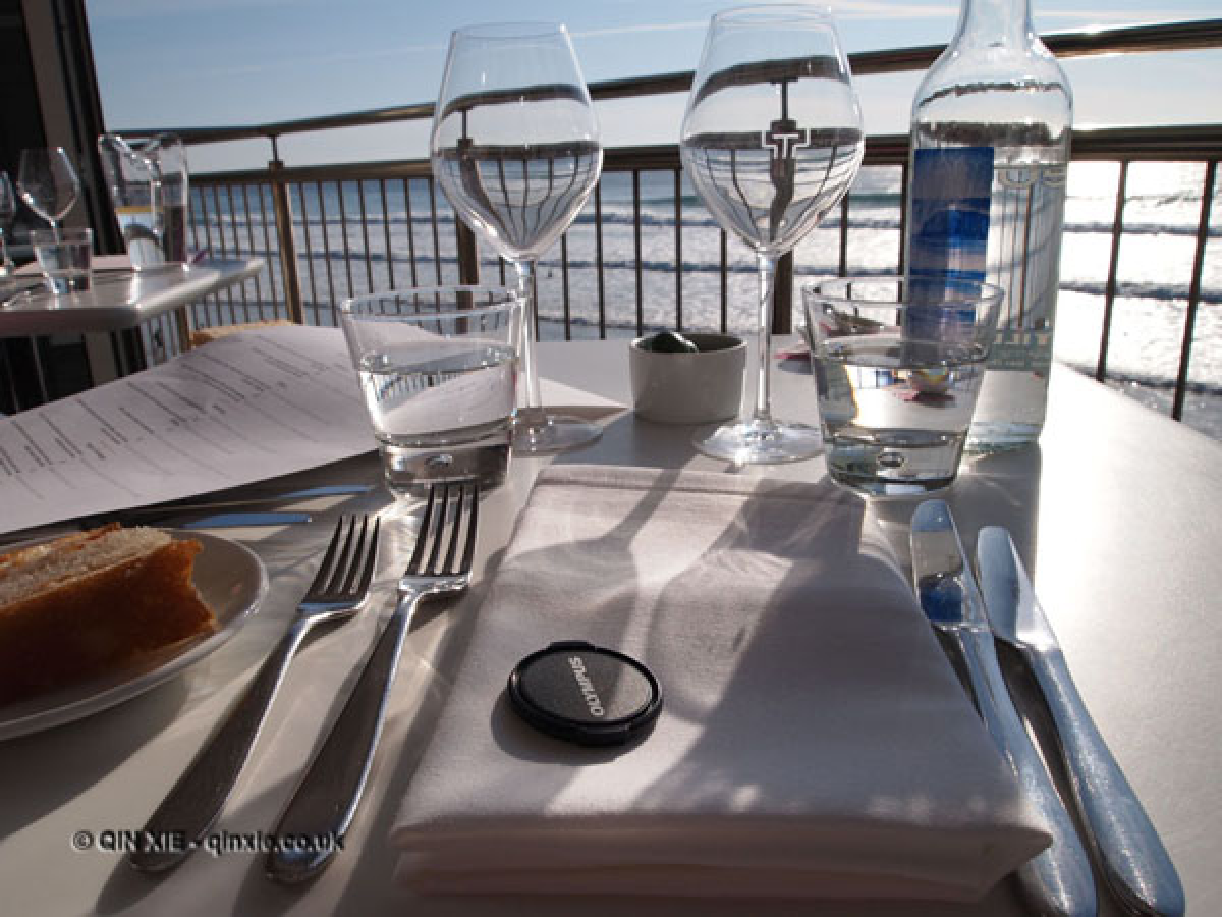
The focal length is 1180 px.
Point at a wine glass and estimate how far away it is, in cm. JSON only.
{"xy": [520, 172], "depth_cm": 62.9}
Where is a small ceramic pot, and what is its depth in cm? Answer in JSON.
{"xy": [689, 380], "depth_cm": 63.5}
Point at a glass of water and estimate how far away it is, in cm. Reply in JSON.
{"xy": [897, 378], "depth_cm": 53.5}
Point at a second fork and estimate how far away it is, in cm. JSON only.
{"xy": [373, 689], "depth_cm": 37.0}
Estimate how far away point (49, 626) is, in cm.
37.6
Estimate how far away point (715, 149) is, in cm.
59.4
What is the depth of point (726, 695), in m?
0.355
